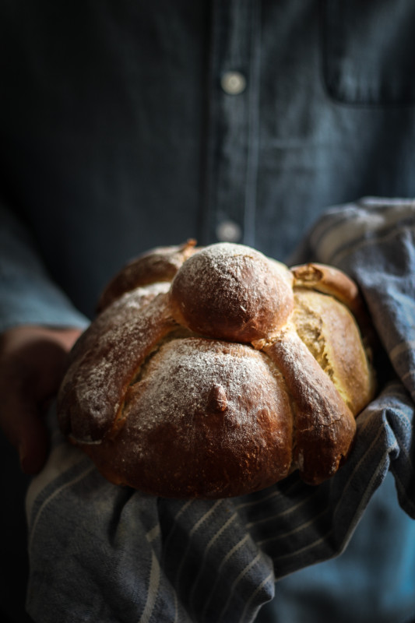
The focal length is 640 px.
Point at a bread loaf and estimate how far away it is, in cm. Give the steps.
Pixel: (219, 374)
Endpoints: (58, 399), (366, 350)
Span in pixels = √((366 - 58)² + (399 - 350)²) = 312 px
True span ≈ 20.0 cm
Distance from the camera = focal length · true span / span in pixels = 640 · 20.0 / 312 = 41.0 cm
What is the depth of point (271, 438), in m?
0.390
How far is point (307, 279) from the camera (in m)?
0.467
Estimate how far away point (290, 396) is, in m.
0.406
